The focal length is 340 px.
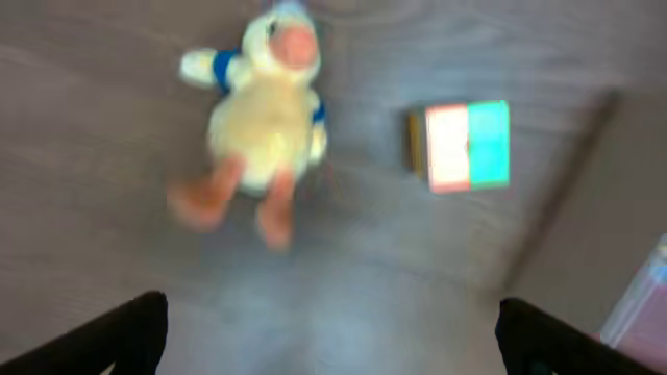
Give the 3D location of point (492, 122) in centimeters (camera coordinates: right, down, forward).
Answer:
(9.9, -4.2, 21.2)

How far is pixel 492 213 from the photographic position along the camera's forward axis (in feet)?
0.909

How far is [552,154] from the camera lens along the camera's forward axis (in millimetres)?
266

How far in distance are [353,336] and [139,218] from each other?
0.692 ft

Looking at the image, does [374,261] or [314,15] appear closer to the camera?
[314,15]

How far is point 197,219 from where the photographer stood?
0.631 feet

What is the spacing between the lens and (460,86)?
25.4 centimetres

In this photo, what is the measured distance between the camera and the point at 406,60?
25.0 centimetres

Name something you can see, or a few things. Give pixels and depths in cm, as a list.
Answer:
- colour-block cube (466,146): 21.5 cm
- yellow plush duck (265,119): 20.2 cm

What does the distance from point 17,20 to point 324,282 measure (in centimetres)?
30.4

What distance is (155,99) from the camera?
0.840ft

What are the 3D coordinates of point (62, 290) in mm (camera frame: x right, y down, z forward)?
(-238, 89, 293)

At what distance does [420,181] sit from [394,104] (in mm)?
64

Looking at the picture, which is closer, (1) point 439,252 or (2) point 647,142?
(2) point 647,142

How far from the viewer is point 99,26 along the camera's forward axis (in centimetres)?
24.5

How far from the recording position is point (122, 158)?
0.875ft

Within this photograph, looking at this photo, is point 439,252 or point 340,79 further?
point 439,252

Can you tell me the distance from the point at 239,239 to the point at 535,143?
0.250 m
